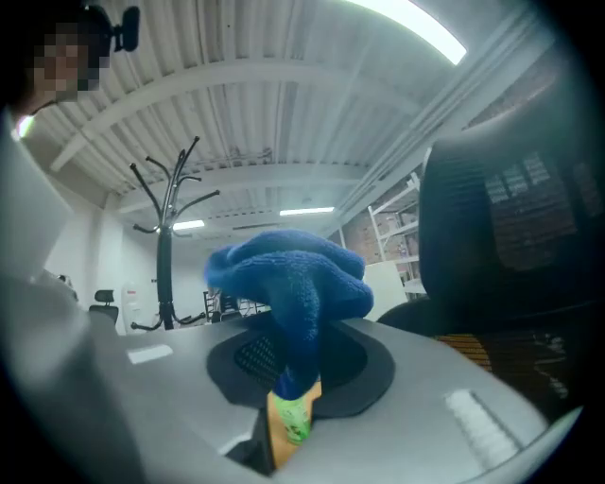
[request] Which is the far one, the point at (292, 201) or the point at (370, 167)?
[reply] The point at (292, 201).
[request] Which is the far one, the point at (202, 141) or the point at (398, 216)?
[reply] The point at (398, 216).
[request] Which is the far one, the point at (248, 190) or the point at (416, 181)?
[reply] The point at (248, 190).
[request] Could you estimate how far the point at (349, 189) is from the camera in meters? No need to be exact.
[reply] ~3.4 meters.
[request] how far the point at (370, 167) from the point at (349, 189)
Measure in meters. No need to be exact.
[reply] ~0.8 meters.
[request] how far between the point at (416, 181) and the point at (398, 216)
Measure in meters. No need to be exact.
[reply] ~1.1 meters.
